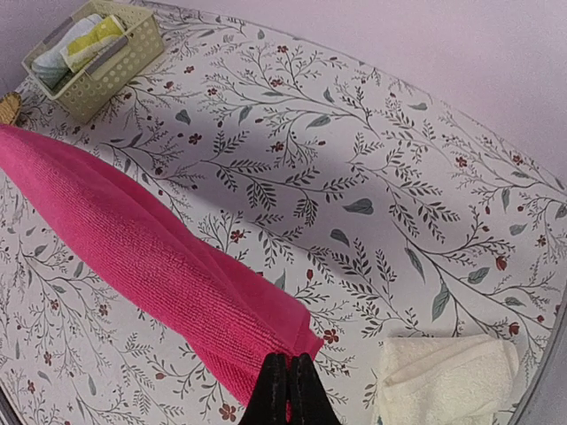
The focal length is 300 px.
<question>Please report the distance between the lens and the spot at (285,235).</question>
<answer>30.5 centimetres</answer>
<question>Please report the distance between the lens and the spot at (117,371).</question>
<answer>26.5 centimetres</answer>
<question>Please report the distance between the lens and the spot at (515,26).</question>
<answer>20.1 centimetres</answer>
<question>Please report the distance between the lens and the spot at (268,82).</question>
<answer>38.5 centimetres</answer>
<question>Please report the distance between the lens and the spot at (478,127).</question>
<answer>33.1 centimetres</answer>
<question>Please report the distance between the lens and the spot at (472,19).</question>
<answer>23.0 centimetres</answer>
